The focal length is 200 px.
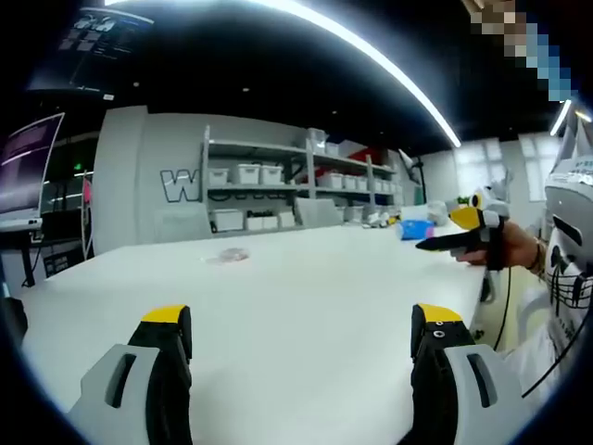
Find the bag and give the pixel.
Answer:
(232, 253)

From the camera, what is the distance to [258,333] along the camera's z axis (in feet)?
0.550

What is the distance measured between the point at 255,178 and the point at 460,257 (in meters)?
2.314

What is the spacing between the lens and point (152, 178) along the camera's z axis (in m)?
2.035

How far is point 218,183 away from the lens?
7.260ft

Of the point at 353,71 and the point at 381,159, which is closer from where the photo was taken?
the point at 353,71

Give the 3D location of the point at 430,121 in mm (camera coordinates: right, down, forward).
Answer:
(2865, -2263, 3209)

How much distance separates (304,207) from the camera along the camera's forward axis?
1676 millimetres

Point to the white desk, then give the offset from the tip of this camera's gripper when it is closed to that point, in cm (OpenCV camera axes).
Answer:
(306, 287), offset (1.1, 4.7, 16.7)

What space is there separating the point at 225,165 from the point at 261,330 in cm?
274.8

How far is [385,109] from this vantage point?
9.966ft

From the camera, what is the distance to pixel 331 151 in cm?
311.6

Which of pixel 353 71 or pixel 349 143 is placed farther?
pixel 349 143

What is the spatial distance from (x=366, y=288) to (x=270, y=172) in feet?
7.677

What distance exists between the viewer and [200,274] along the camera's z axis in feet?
1.270

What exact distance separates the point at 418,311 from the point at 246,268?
40.1 cm

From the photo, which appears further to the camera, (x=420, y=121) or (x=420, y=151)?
(x=420, y=151)

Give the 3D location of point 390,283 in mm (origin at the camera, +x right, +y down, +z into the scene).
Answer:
(135, 89, 266)

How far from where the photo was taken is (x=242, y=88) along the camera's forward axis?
2.307m
